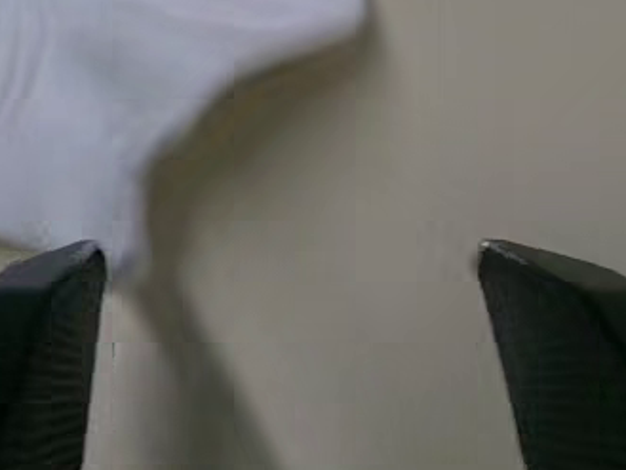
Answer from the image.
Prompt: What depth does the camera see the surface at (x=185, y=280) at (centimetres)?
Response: around 11.6 cm

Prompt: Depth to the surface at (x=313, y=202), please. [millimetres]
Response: around 119 mm

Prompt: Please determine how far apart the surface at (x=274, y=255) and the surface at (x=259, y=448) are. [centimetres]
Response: around 2.8 cm

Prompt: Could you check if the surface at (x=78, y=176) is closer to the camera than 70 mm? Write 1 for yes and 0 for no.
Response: 0

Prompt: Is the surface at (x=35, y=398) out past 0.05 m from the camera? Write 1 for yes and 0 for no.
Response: 1

